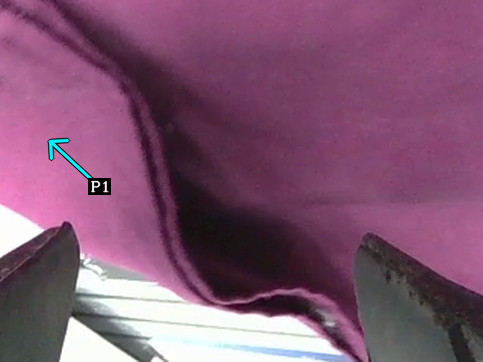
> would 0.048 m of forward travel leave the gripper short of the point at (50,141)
No.
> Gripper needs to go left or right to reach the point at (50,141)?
The point at (50,141) lies to the gripper's left.
